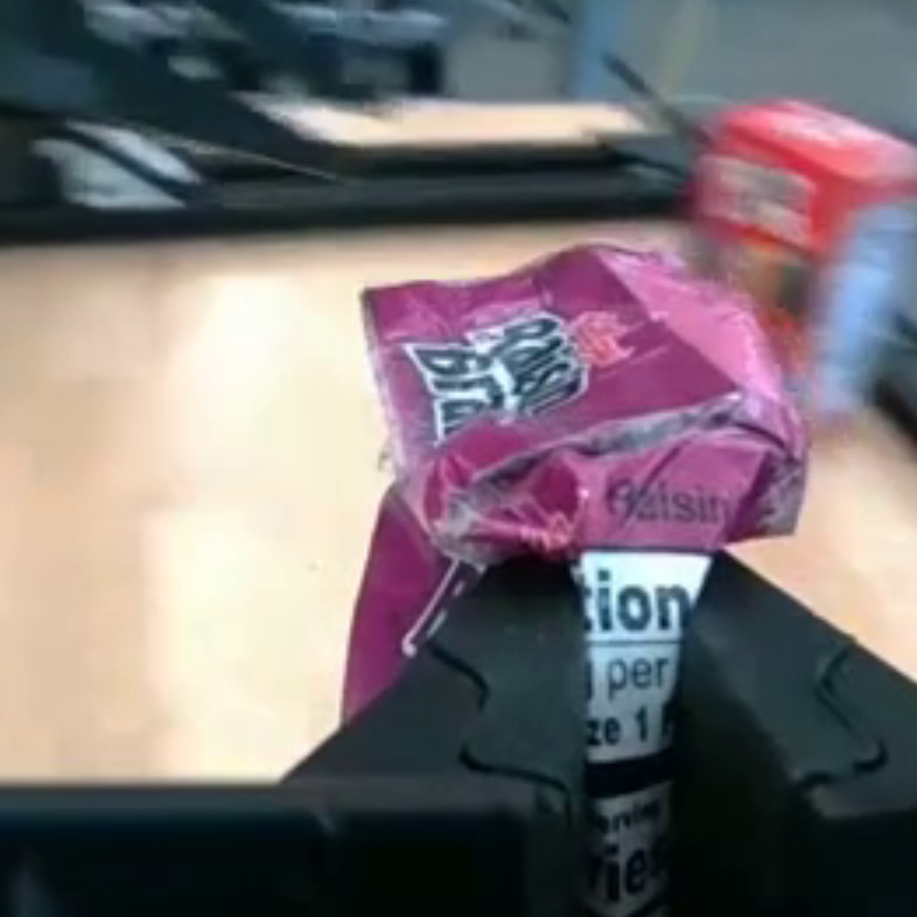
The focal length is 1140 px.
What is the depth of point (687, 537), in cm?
8.9
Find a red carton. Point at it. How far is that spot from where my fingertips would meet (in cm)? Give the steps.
Where the fingertips would meet: pixel (590, 550), depth ~ 10.9 cm
Red carton: pixel (813, 187), depth ~ 41.2 cm
Ahead = object depth - fingertip depth = 41.2 - 10.9 = 30.3 cm
Right of the fingertips ~ 11.1 cm
Down from the fingertips ~ -8.1 cm
Straight-line distance = sqrt(ahead**2 + right**2 + down**2) = sqrt(30.3**2 + 11.1**2 + (-8.1)**2) = 33.3 cm
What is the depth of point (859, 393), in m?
0.500
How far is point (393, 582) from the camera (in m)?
0.104
